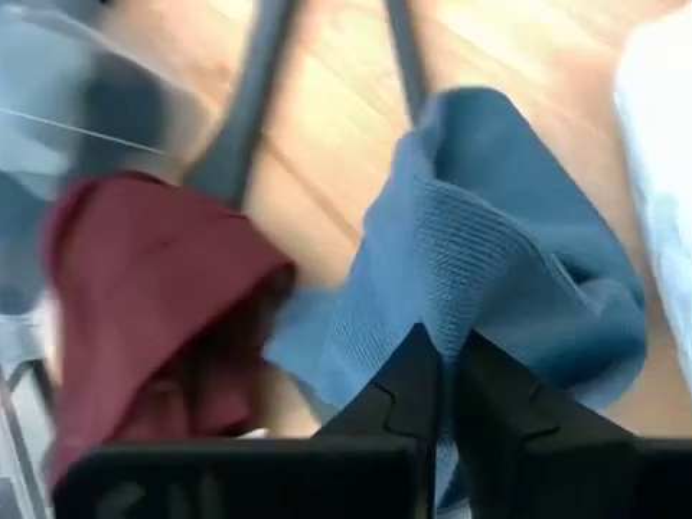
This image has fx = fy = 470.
Query: Need depth of point (312, 420) from the camera. Use a full sentence.
Result: The distance from the camera to point (312, 420) is 0.213m.
Query: Which one is more in the foreground, point (663, 353) or point (170, 255)? Use a full sentence.
Result: In this photo, of point (663, 353) and point (170, 255), the one closer to the camera is point (663, 353).
Query: Depth to point (293, 323), please. Use a full sentence.
Result: The camera depth at point (293, 323) is 0.194m.
Query: please estimate depth for point (662, 316)
Use a full sentence.
Result: In camera coordinates, point (662, 316) has a depth of 0.141m.
Query: Work out how far point (41, 67) is from the camera's viewpoint. Use a full sentence.
Result: The camera is separated from point (41, 67) by 0.226m.
Query: Camera-to-point (438, 39) range? Use a full sentence.
Result: Relative to the camera, point (438, 39) sits at a depth of 0.205m.
